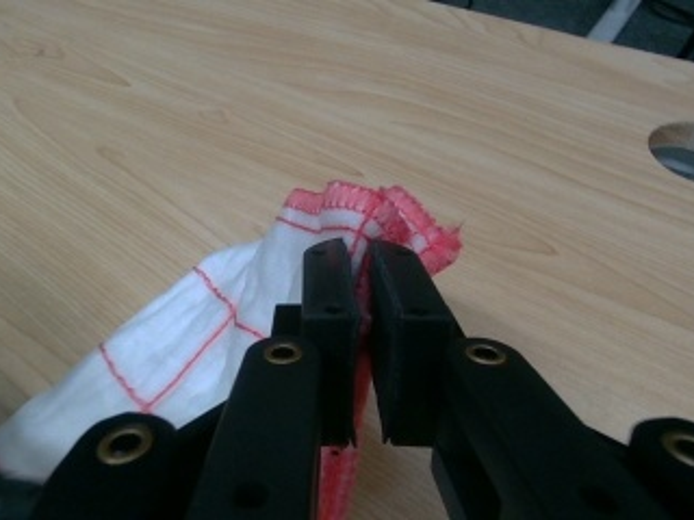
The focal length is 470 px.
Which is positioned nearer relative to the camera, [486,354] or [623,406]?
[486,354]

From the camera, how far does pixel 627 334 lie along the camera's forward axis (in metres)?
0.19

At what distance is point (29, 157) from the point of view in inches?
10.20

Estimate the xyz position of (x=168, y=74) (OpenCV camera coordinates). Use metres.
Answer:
(-0.121, -0.125, 0.308)

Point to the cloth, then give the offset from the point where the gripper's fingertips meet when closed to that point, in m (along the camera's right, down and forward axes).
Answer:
(176, 347), offset (-0.065, 0.027, 0.064)

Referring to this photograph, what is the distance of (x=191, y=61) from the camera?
0.32 metres

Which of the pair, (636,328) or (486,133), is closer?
(636,328)

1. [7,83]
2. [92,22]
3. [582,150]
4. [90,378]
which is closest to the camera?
[90,378]

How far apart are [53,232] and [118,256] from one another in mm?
42

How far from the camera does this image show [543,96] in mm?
287

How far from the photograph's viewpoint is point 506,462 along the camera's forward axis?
0.05 metres

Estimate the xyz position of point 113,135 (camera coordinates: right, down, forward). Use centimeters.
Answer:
(-13.9, -7.4, 27.0)

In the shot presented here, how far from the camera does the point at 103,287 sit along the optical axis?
8.06 inches

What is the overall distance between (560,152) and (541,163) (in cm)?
1.5

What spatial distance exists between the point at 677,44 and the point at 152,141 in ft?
6.31

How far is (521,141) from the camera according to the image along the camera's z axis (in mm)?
262

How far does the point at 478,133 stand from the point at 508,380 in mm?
224

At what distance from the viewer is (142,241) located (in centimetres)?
22.0
